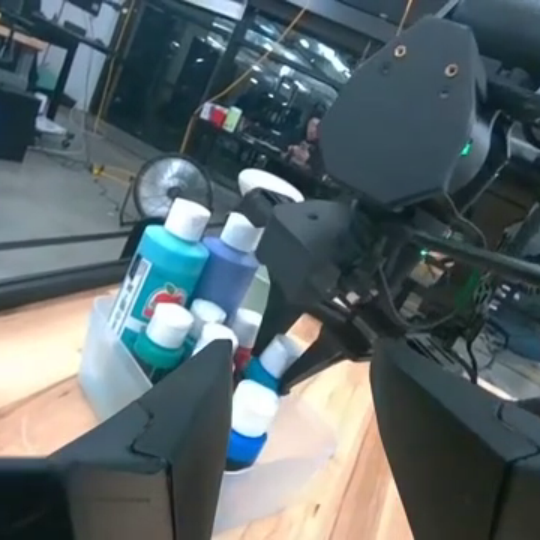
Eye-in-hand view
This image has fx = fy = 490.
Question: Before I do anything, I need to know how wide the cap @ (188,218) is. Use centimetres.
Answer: I'd estimate 2.7 cm.

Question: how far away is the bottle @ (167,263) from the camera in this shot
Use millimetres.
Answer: 334 mm, roughly.

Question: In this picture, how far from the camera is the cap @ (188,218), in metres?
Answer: It's 0.340 m away.

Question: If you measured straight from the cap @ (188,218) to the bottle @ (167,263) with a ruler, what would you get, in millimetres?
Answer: 35 mm

